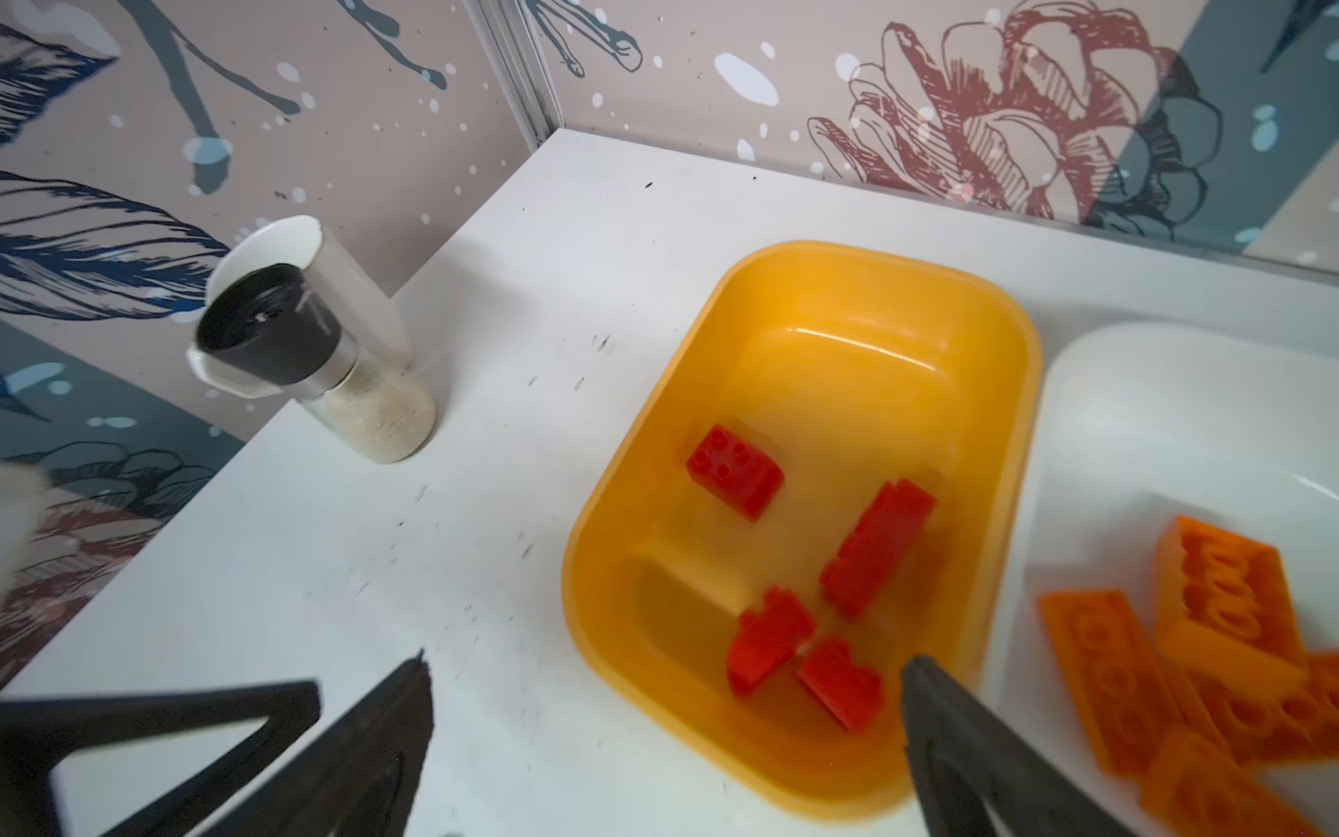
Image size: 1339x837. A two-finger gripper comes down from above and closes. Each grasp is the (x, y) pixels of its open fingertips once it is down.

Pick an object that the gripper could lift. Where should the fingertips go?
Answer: [[710, 529], [764, 432]]

